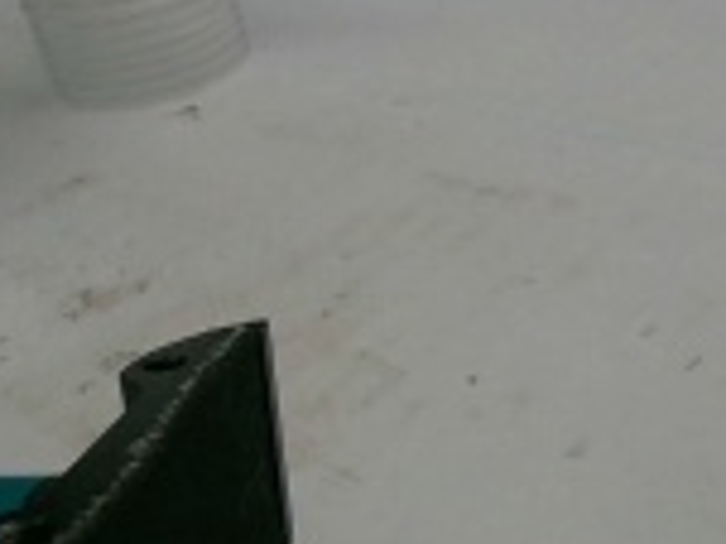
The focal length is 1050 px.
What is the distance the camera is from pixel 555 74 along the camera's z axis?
337 mm

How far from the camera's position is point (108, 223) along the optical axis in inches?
12.19

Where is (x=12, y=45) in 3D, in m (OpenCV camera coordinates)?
(-0.142, -0.094, 0.480)

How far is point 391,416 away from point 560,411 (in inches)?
1.31

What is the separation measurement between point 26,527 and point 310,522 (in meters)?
0.12

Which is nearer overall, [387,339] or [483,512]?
[483,512]

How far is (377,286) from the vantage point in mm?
250

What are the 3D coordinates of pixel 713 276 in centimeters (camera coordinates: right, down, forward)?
(7.7, 0.1, 22.1)

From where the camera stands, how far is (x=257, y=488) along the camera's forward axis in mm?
97

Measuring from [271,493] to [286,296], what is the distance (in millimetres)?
156

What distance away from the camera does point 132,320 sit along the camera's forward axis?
26.0 centimetres

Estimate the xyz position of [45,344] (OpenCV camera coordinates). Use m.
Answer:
(-0.071, 0.017, 0.260)

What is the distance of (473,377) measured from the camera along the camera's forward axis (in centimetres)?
21.1

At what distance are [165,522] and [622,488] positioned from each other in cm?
11.2

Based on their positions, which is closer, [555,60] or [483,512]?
[483,512]

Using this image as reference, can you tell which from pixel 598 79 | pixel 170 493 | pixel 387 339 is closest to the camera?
pixel 170 493

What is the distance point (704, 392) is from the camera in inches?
7.51

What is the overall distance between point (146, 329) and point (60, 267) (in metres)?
0.05

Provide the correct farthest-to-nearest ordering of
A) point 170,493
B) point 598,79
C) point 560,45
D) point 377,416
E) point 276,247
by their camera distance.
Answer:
1. point 560,45
2. point 598,79
3. point 276,247
4. point 377,416
5. point 170,493

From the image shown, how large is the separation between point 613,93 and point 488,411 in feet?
0.49

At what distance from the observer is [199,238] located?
0.29m

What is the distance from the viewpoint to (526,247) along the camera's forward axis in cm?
25.0

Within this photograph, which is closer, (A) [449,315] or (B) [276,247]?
(A) [449,315]
